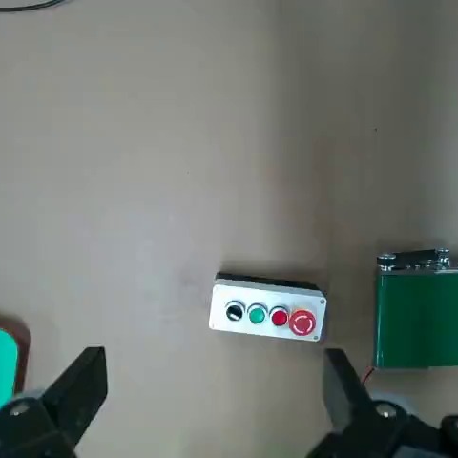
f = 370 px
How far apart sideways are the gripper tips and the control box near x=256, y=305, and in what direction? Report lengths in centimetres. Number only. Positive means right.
3.0
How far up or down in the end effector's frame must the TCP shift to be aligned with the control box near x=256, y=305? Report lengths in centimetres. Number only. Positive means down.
10.3
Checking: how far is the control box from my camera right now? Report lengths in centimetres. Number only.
54.6
